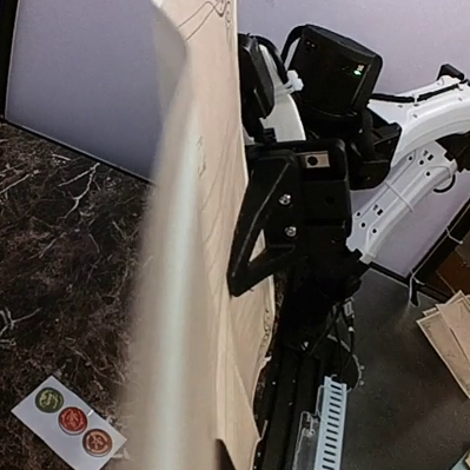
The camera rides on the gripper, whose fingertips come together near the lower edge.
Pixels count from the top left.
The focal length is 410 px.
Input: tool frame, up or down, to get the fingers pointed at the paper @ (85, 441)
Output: down
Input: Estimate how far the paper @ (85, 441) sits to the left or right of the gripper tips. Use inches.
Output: left by 4.8
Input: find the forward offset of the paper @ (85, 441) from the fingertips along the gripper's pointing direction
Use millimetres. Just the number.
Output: 205
